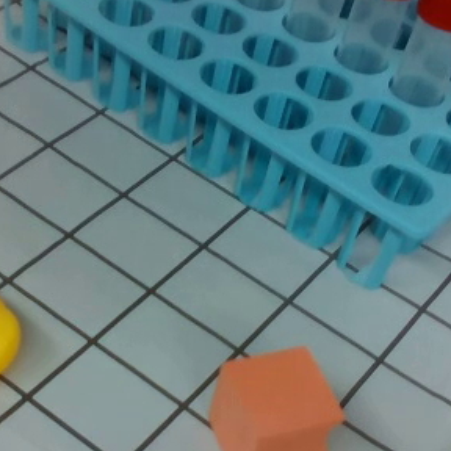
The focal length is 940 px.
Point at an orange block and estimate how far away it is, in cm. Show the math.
Location: (273, 412)
Endpoints: (213, 430), (335, 399)
Apparent size = √((335 - 213)² + (430 - 399)²) = 126 px
Real size ≈ 5.0 cm
Depth = focal length · real size / apparent size = 940 · 5.0 / 126 = 37.3 cm
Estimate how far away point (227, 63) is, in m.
0.460
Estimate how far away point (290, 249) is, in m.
0.450
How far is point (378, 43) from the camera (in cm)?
46.4
